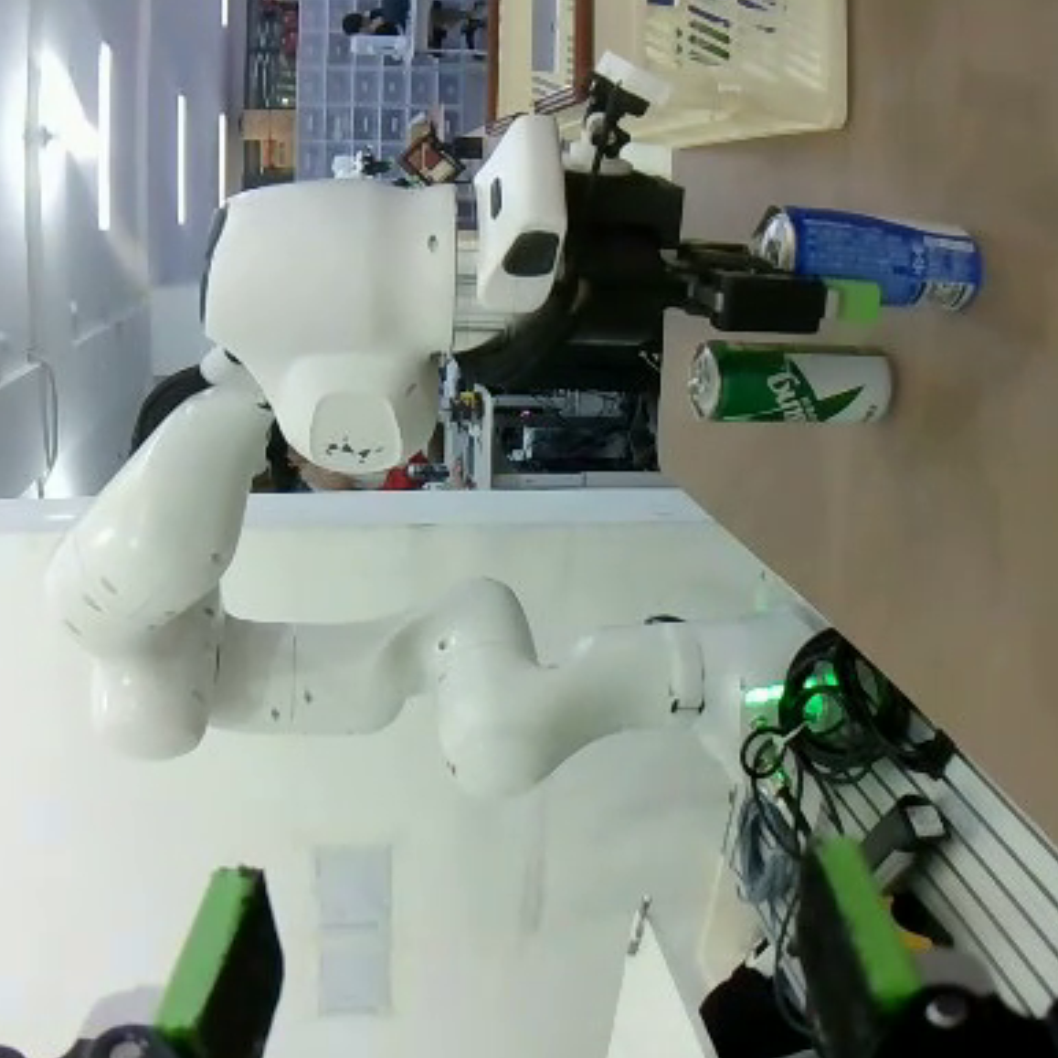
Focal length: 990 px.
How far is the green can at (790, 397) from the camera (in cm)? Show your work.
Physical span ≈ 4.6 cm
Endpoints: (789, 424), (794, 350)
Apparent span = √((794 - 789)² + (424 - 350)²) = 74 px
Depth = focal length × physical span / apparent span = 990 × 4.6 / 74 = 61.5 cm
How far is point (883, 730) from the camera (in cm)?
78.8
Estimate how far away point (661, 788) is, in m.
2.134
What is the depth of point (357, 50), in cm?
526.5
